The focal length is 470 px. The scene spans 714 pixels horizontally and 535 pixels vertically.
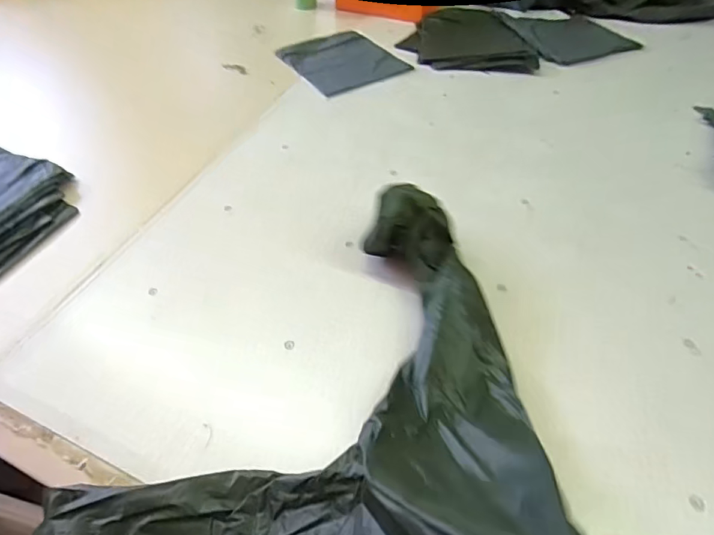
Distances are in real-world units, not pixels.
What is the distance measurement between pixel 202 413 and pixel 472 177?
65.2cm

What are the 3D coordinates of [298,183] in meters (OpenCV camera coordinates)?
(-0.115, -0.163, 0.907)

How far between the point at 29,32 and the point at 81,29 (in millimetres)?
198

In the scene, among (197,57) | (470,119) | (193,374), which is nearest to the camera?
(193,374)

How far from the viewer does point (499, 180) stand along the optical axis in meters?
0.921

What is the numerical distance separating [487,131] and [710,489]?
73.4cm

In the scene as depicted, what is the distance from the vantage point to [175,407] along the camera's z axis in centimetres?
58.3

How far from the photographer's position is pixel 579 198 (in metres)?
0.875

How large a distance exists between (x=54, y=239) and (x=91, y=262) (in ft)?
0.331

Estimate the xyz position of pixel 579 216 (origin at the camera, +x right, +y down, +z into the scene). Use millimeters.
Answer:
(375, -86, 845)

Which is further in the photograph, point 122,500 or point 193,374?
point 193,374

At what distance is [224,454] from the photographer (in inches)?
21.45

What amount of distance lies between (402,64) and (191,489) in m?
1.104

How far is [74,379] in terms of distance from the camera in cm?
60.4

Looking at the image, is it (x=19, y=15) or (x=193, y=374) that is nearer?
(x=193, y=374)

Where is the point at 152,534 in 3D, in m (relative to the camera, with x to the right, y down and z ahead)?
(-0.215, 0.281, 0.474)

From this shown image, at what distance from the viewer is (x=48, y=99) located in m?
1.828

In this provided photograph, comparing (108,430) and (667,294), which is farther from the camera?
(667,294)

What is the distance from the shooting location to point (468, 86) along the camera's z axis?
3.817 ft

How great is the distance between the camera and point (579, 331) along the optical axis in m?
0.704

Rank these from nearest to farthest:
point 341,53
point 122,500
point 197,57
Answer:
1. point 122,500
2. point 341,53
3. point 197,57

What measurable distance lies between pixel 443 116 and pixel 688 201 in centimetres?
48.9

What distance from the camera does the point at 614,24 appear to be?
1.449m
